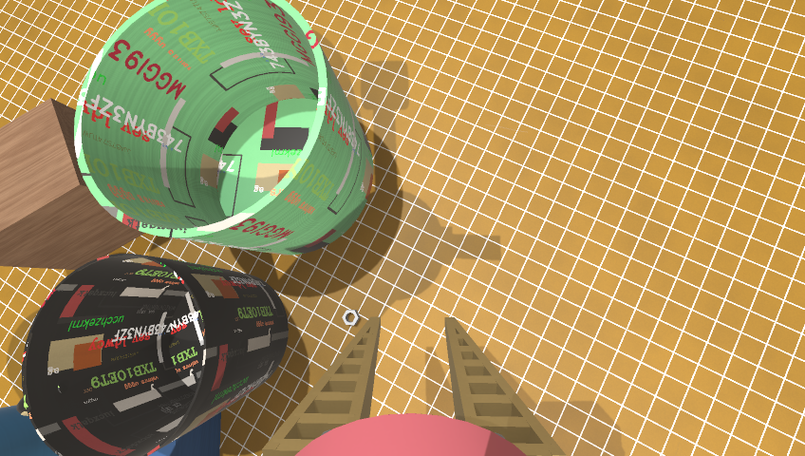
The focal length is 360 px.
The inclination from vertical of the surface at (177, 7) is 1 deg.
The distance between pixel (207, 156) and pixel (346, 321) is 15.3 cm.
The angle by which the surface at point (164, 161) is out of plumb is 1 deg.
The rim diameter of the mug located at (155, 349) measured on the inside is 9.1 cm.
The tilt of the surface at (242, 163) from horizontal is 0 deg.
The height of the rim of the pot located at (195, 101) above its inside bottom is 9.7 cm.
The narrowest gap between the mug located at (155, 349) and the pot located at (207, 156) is 1.2 cm.
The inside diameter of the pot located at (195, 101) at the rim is 11.7 cm.
